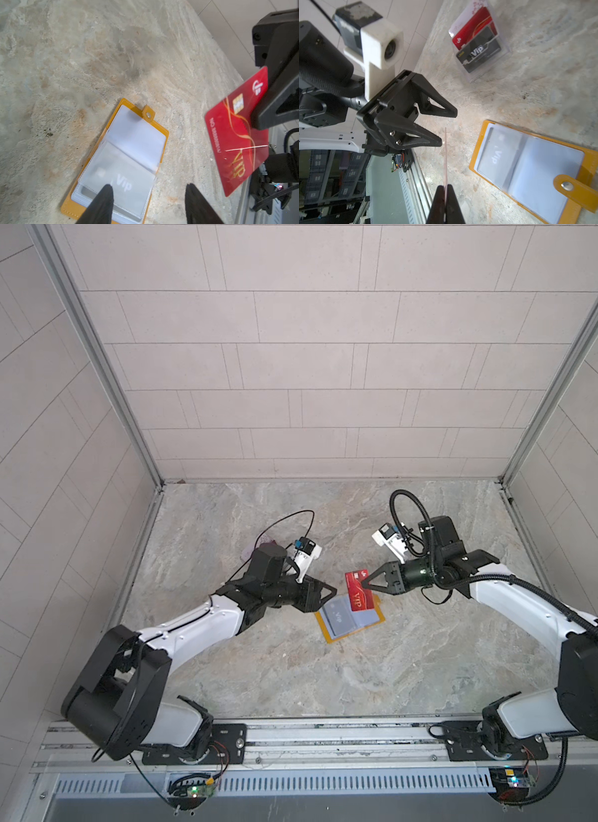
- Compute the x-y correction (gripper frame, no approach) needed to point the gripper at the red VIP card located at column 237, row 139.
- 6.4 cm to the right and 2.0 cm up, roughly.
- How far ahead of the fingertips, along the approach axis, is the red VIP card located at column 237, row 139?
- About 2.2 cm.
